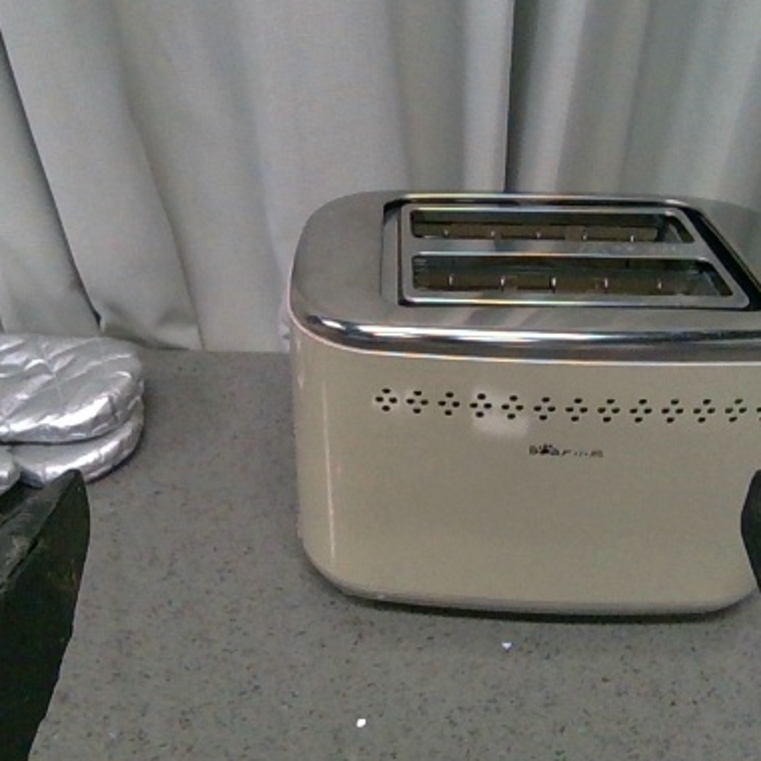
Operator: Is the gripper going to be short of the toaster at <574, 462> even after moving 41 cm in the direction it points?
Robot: No.
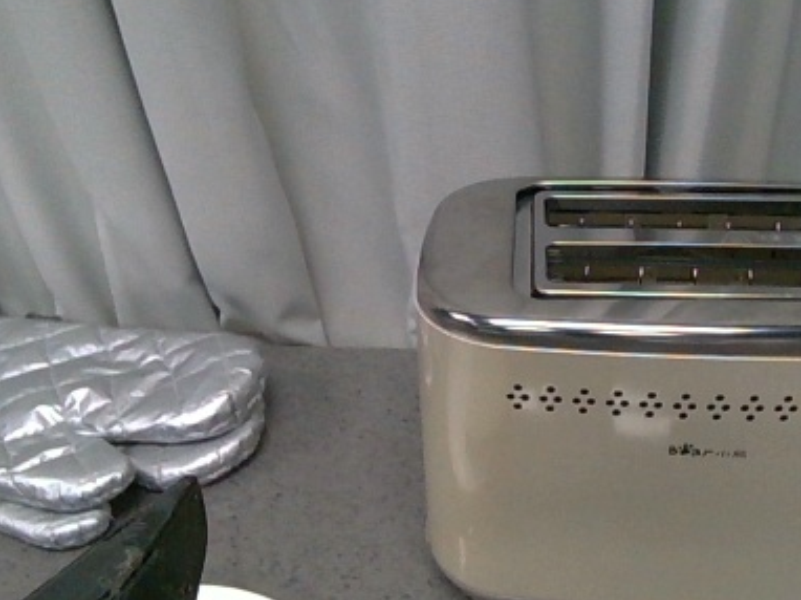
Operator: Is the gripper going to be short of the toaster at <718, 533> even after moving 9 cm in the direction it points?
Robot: Yes.
